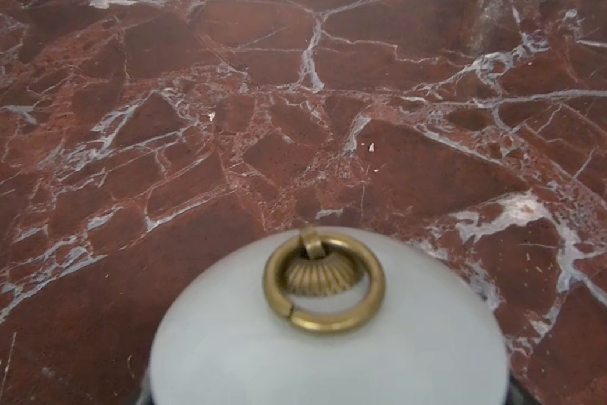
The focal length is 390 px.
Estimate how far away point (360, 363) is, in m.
0.067
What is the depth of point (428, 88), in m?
0.262
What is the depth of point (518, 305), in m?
0.181
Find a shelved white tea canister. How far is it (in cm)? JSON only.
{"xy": [329, 377], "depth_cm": 6.5}
